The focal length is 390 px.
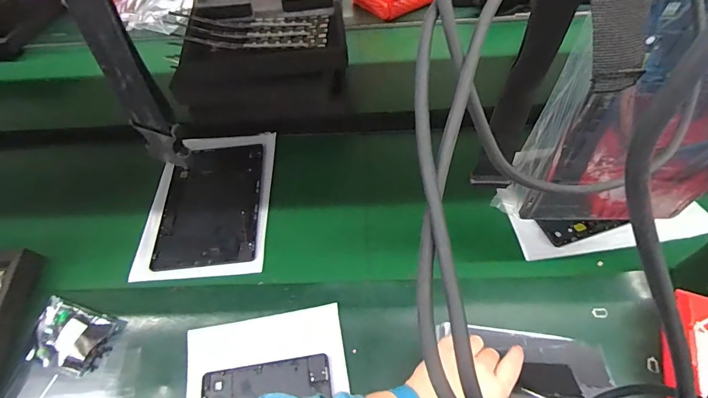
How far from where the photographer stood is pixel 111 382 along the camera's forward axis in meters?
0.483

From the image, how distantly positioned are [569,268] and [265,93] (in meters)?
0.584

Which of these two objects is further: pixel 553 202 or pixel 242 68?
pixel 242 68

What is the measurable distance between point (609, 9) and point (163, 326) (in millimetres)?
557

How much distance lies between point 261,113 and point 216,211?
8.68 inches

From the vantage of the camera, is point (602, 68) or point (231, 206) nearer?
point (602, 68)

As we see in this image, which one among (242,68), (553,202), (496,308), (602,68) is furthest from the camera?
(242,68)

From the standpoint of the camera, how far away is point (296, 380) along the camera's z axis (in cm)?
46.2

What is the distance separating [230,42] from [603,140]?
25.51 inches

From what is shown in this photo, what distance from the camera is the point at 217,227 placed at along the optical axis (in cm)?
60.0

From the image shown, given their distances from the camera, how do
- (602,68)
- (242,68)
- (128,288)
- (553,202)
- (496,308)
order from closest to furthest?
(602,68), (553,202), (496,308), (128,288), (242,68)

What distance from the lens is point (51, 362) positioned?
48.4cm

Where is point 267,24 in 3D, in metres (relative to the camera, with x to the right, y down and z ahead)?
(-0.171, -0.345, 0.761)

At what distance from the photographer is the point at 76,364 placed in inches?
19.01

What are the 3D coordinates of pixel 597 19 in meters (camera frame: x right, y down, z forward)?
(0.113, -0.083, 0.179)

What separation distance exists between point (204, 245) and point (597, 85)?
0.541 meters

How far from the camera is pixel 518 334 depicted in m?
0.469

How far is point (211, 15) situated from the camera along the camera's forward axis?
2.530 ft

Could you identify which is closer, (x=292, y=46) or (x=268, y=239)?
(x=268, y=239)

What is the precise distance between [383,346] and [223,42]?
1.991 feet

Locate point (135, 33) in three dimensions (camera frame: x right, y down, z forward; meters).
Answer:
(-0.516, -0.390, 0.911)

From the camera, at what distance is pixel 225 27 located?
73.7cm

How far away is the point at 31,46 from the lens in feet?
3.386
